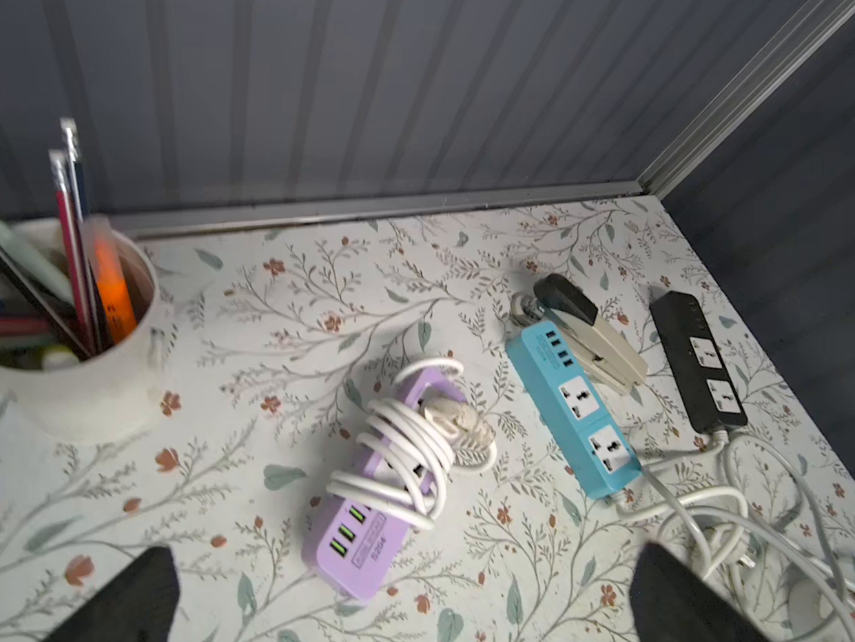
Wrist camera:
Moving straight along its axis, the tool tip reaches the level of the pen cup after 15.5 cm.
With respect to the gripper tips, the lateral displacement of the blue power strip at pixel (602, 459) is 18.2 cm right.
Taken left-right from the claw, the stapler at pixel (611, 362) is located 21.8 cm right.
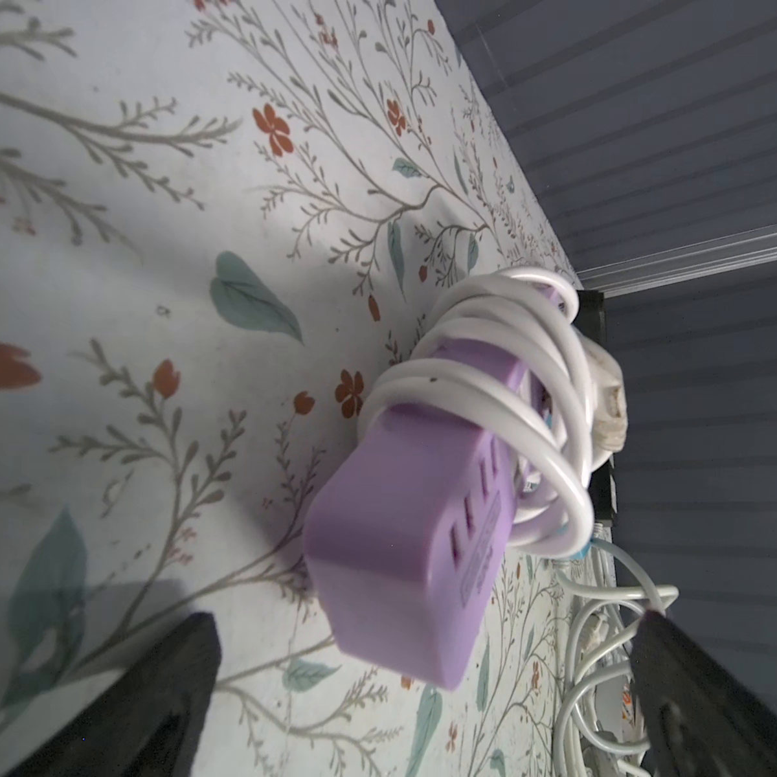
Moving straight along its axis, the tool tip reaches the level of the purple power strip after 0.9 cm.
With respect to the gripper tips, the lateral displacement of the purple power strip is 0.2 cm left.
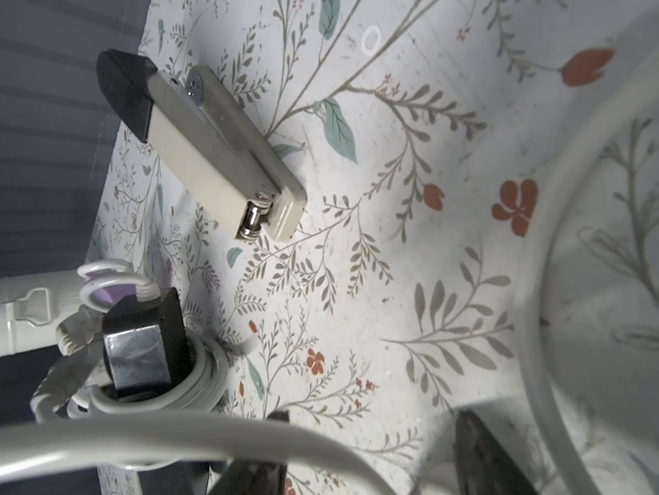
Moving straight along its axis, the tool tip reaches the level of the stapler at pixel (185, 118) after 11.8 cm.
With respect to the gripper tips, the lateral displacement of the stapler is 10.2 cm left.
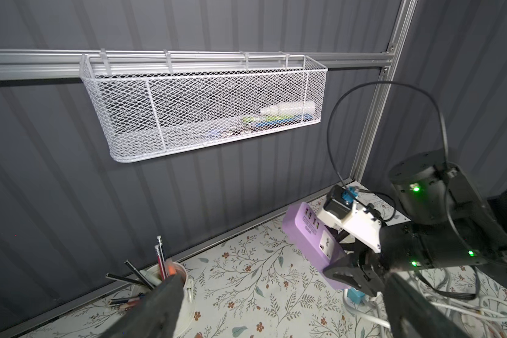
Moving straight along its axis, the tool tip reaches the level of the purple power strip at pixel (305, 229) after 18.3 cm.
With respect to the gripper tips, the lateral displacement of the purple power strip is 3.7 cm right.
